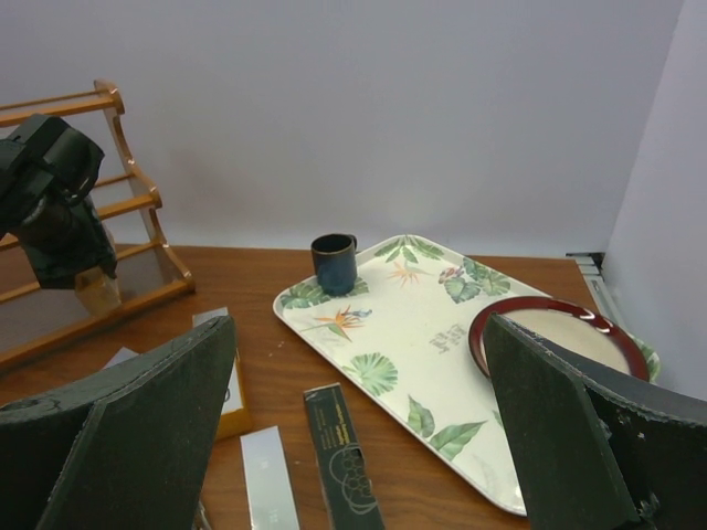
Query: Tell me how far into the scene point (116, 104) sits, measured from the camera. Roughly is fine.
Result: 0.60 meters
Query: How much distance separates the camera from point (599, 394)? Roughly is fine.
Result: 0.08 meters
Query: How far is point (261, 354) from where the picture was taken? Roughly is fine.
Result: 0.58 meters
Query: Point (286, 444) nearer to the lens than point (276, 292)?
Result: yes
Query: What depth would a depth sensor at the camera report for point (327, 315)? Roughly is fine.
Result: 0.63 meters
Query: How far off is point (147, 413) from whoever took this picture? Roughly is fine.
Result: 0.09 meters
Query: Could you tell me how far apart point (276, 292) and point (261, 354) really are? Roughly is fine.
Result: 0.14 meters
